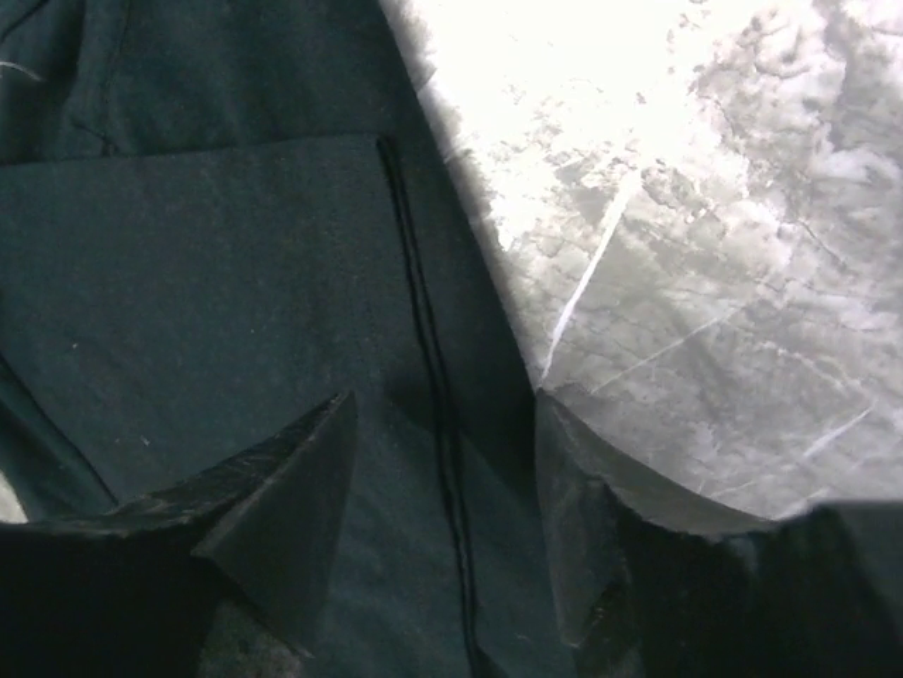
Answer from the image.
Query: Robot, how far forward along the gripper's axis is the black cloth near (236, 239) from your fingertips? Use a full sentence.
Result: Looking down the gripper's axis, the fingertips are behind the black cloth near (236, 239) by 0.041 metres.
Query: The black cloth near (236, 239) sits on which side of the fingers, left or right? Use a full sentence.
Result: The side of the gripper that the black cloth near (236, 239) is on is the left.
